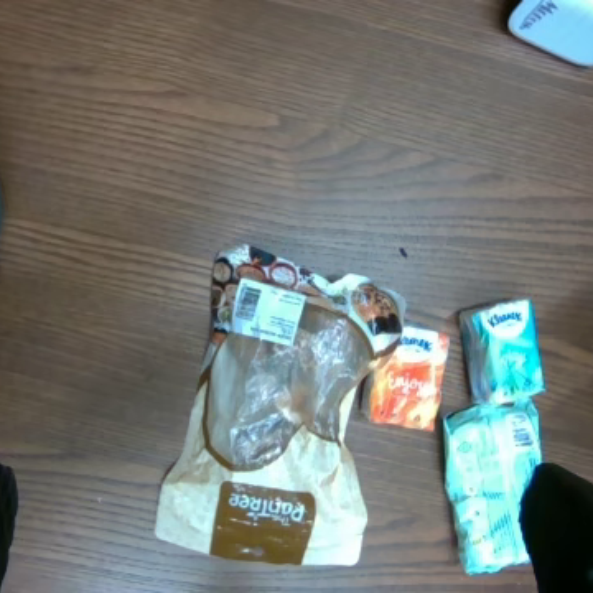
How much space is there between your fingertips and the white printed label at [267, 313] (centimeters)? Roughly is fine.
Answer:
roughly 28 centimeters
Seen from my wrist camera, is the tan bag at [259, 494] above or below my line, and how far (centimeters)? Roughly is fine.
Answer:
down: 22 centimeters
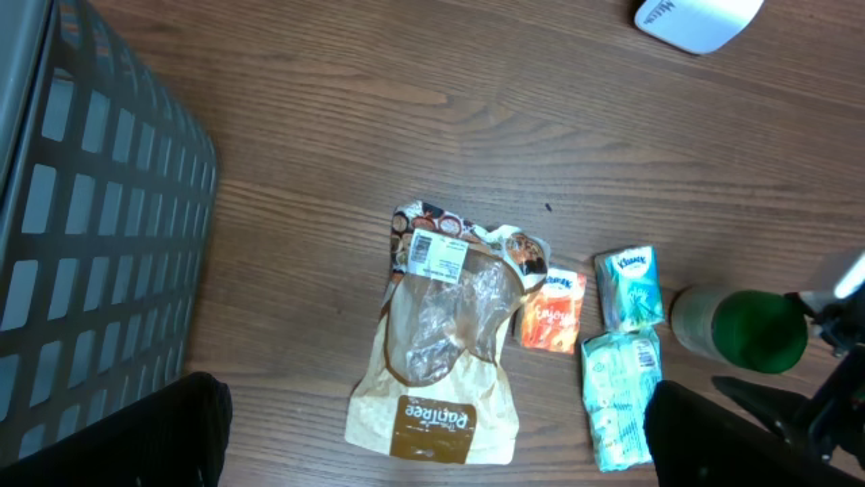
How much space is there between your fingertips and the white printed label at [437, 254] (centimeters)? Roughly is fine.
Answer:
roughly 28 centimeters
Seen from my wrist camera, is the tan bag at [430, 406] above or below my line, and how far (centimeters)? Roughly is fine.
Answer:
down: 22 centimeters
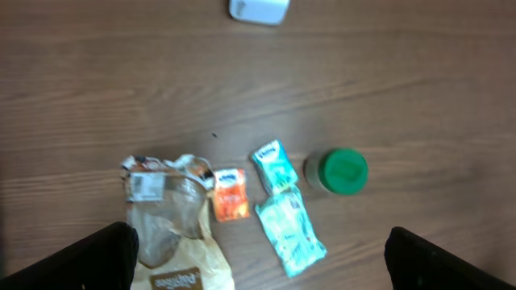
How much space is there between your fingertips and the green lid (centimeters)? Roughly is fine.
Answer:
roughly 29 centimeters
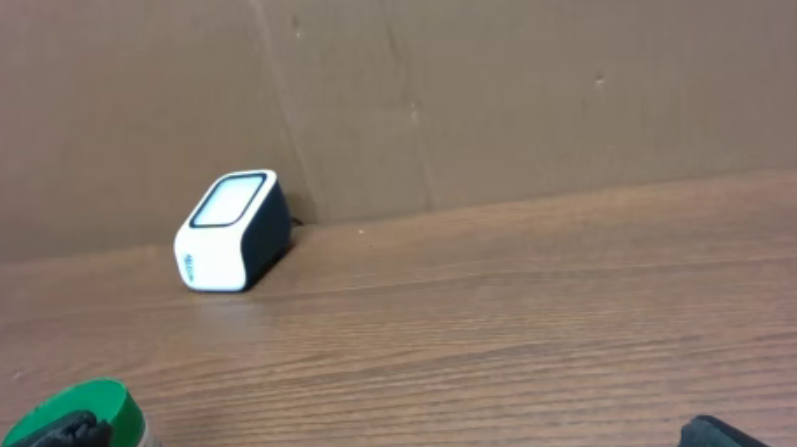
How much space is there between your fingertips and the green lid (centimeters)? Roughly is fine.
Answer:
roughly 28 centimeters
